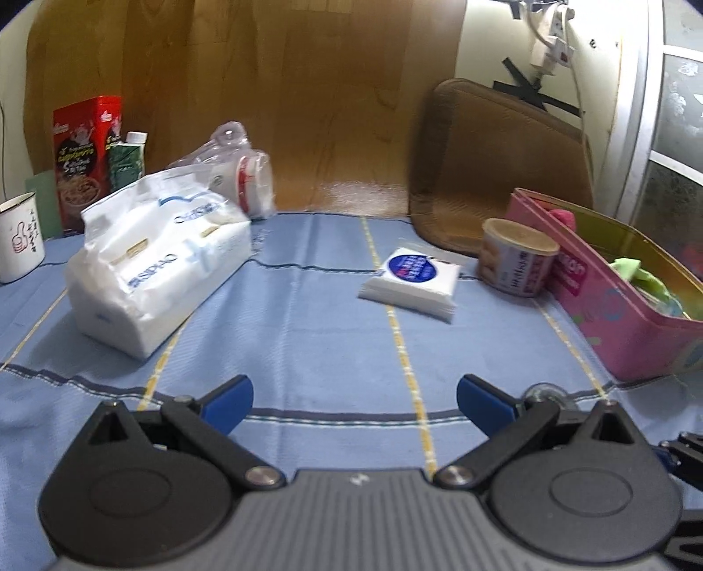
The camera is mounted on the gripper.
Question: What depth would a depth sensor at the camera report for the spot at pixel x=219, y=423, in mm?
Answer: 104

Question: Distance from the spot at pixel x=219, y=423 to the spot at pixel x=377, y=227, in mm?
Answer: 346

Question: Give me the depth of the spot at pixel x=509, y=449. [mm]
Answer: 65

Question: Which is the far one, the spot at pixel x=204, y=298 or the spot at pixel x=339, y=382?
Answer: spot at pixel x=204, y=298

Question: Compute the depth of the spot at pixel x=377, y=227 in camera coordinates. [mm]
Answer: 412

